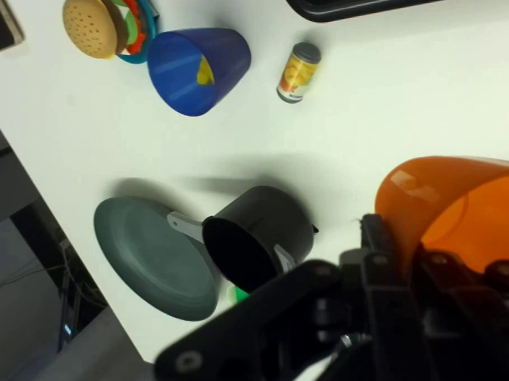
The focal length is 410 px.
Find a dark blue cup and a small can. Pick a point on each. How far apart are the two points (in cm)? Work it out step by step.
Dark blue cup: pixel (166, 61), depth ~ 39.3 cm
Small can: pixel (305, 56), depth ~ 36.5 cm
Gap across the image ~ 13.3 cm
Depth gap = 39.3 - 36.5 = 2.8 cm
Straight-line distance = sqrt(gap across the image**2 + depth gap**2) = sqrt(13.3**2 + 2.8**2) = 13.6 cm
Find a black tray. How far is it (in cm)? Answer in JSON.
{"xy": [323, 5], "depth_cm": 32.8}
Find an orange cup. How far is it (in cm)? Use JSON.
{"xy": [489, 210], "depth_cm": 19.3}
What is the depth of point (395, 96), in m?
0.371
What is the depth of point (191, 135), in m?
0.514
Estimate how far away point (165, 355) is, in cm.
8.9
